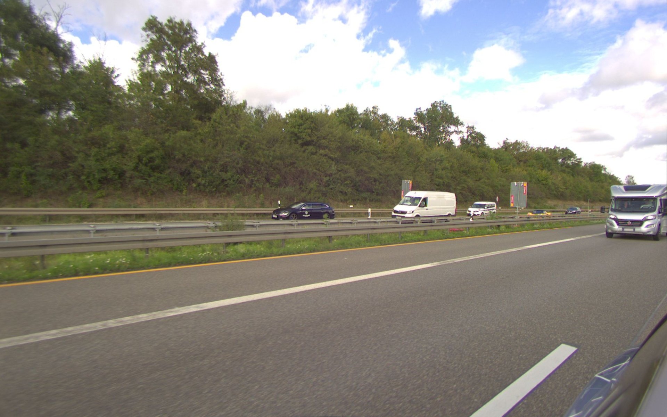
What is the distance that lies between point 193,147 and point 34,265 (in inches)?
772

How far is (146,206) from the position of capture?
68.1 feet

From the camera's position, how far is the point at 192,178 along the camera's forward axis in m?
26.1

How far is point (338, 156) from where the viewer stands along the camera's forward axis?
36105 millimetres

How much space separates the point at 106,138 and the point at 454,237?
22304mm

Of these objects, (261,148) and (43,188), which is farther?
(261,148)

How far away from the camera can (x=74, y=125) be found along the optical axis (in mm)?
22644

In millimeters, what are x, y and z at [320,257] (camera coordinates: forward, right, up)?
(9727, -238, -1435)

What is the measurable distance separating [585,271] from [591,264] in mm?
1275

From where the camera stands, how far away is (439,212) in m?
27.6

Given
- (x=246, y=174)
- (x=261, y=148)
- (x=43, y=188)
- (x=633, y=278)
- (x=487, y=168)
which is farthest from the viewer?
(x=487, y=168)

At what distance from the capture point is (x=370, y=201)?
3706 centimetres

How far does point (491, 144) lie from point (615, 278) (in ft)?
251

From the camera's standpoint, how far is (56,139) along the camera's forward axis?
21.0 metres

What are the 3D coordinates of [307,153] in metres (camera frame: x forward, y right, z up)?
(35.14, -2.18, 4.97)

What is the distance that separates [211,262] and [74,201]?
16.2 metres

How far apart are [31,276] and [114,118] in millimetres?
21147

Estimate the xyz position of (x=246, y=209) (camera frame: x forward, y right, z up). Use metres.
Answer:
(24.70, -5.90, -0.31)

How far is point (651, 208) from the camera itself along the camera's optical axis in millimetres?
16799

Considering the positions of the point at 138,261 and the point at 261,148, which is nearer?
the point at 138,261

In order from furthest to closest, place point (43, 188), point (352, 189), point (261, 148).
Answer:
point (352, 189), point (261, 148), point (43, 188)

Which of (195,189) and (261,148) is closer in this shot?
(195,189)

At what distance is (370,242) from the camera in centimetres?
1311
